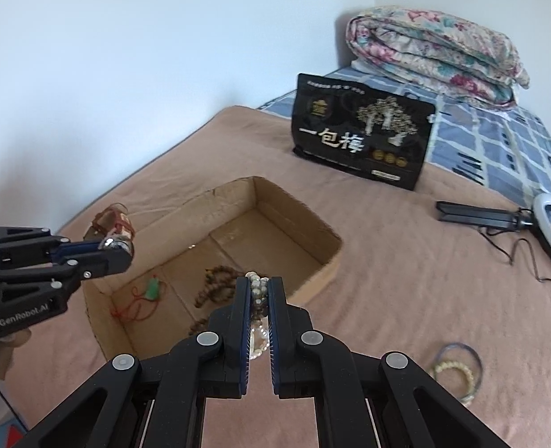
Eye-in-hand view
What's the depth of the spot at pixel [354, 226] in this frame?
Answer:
about 14.6 inches
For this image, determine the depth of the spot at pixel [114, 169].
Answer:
about 17.9 inches
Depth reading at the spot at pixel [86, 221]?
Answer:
about 15.4 inches
